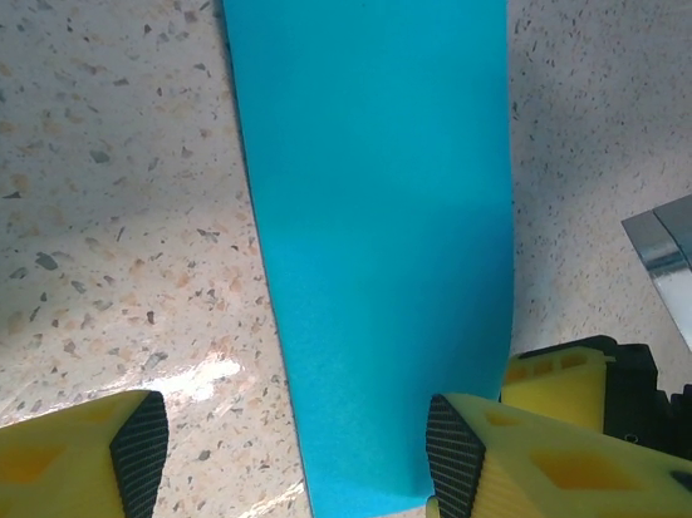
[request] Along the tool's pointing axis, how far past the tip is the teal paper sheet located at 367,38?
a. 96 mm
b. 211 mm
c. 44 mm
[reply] a
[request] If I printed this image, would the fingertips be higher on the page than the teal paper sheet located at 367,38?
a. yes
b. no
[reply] b
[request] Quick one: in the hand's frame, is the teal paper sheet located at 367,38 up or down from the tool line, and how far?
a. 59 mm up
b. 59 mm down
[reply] a
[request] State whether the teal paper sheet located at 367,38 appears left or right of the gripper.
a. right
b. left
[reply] a
